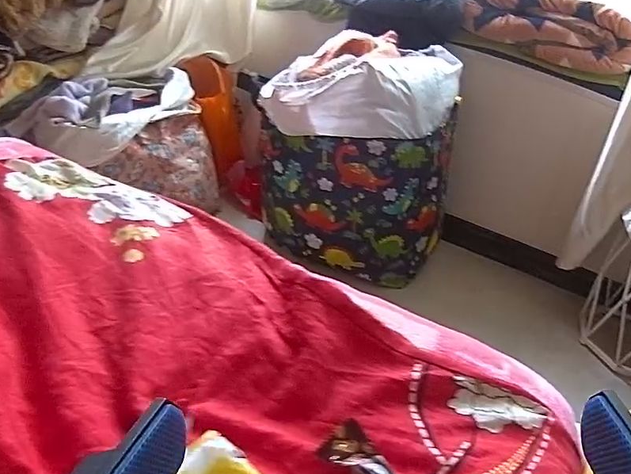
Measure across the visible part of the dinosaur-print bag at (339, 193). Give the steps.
Real size ≈ 50.6 cm
Edge pixels: (263, 194), (445, 192)
Size in pixels = sqrt((445 - 263)^2 + (194 - 192)^2) = 182 px
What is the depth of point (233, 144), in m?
1.603
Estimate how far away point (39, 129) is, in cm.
110.1
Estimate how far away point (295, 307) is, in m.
0.369
